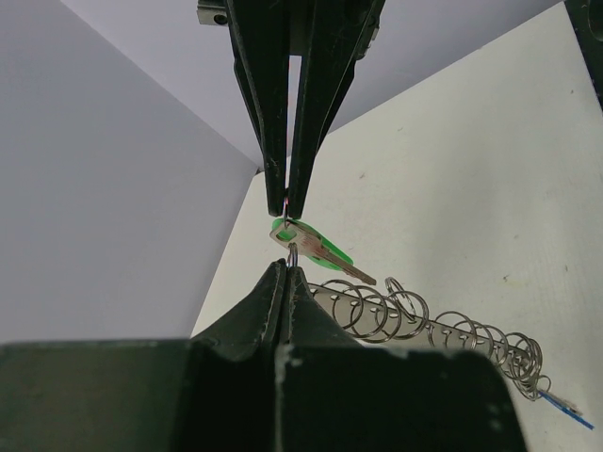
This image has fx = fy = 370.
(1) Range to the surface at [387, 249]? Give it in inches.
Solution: 19 inches
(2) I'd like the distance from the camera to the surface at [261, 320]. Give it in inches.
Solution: 4 inches
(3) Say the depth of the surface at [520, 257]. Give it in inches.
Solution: 14 inches
